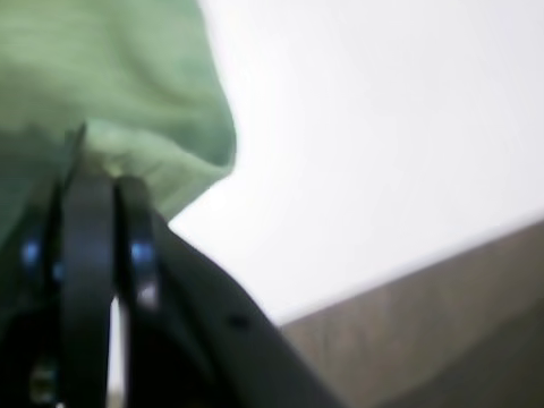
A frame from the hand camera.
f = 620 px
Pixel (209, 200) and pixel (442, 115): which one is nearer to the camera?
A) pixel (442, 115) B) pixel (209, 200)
B) pixel (209, 200)

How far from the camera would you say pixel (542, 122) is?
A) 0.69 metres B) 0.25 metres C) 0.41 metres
B) 0.25 metres

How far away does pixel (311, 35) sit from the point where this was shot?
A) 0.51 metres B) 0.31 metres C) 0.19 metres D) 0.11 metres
C) 0.19 metres

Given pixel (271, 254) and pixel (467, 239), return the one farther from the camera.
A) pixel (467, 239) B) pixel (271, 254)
A) pixel (467, 239)

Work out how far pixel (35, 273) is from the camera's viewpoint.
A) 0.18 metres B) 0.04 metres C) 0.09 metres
C) 0.09 metres

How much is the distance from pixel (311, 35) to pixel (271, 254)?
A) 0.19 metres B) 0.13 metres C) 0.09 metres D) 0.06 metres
D) 0.06 metres

